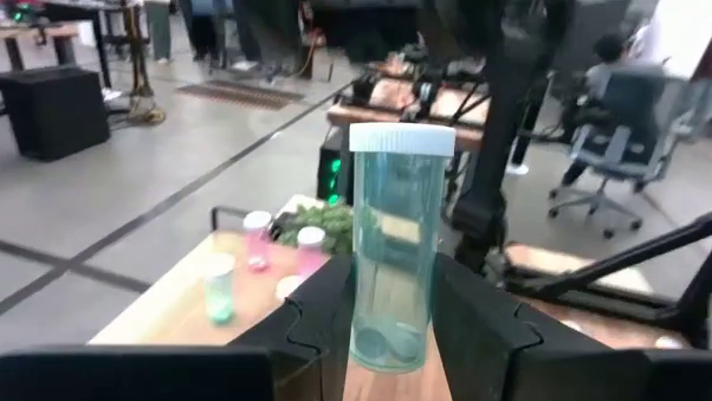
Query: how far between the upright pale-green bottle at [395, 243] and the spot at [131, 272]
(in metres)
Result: about 2.066 m
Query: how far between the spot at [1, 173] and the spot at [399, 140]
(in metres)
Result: about 3.353 m
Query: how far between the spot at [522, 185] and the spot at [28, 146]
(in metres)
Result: about 3.778 m
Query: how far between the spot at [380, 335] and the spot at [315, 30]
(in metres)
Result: about 0.158 m
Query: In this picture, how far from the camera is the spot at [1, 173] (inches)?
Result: about 98.9 in
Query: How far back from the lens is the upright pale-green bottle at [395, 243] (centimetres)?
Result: about 9.9 cm
